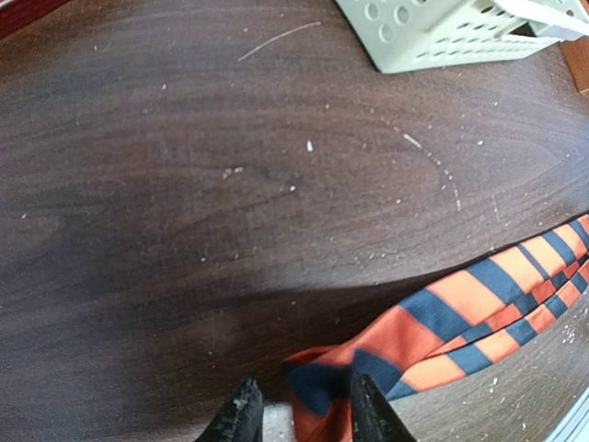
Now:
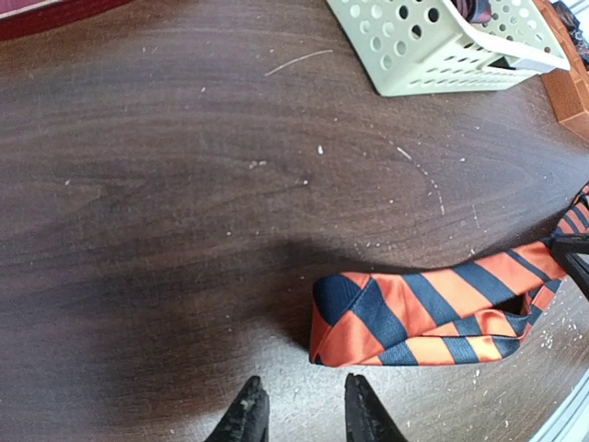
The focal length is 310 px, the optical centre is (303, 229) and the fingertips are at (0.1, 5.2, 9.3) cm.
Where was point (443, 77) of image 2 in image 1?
[455, 48]
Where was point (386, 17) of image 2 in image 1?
out of view
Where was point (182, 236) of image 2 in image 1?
[150, 267]
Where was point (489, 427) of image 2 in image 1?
[505, 433]
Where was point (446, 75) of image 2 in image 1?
[459, 46]
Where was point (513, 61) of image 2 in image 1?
[539, 28]
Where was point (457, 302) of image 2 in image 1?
[469, 308]
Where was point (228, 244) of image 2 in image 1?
[203, 272]
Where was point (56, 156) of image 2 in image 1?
[10, 187]
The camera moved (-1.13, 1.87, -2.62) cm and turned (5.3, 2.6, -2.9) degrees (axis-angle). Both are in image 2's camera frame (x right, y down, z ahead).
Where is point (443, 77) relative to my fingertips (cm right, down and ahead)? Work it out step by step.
Same point in image 1: (455, 48)
Lens distortion: too large to triangulate
Depth by eye: about 17.5 cm
Right of the camera: about 9.3 cm
Down from the camera: about -10.1 cm
From the fingertips = (right, down, depth) - fingertips = (9.3, -10.1, 17.5) - (0.1, 5.2, 9.3) = (9.2, -15.3, 8.2) cm
Between the fingers? no
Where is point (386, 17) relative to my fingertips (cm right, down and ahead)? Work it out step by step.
Same point in image 1: out of view, so can't triangulate
Depth by eye: about 14.8 cm
Right of the camera: about 4.8 cm
Down from the camera: about -12.4 cm
From the fingertips = (right, down, depth) - fingertips = (4.8, -12.4, 14.8) - (0.1, 5.2, 9.3) = (4.7, -17.6, 5.5) cm
Between the fingers? no
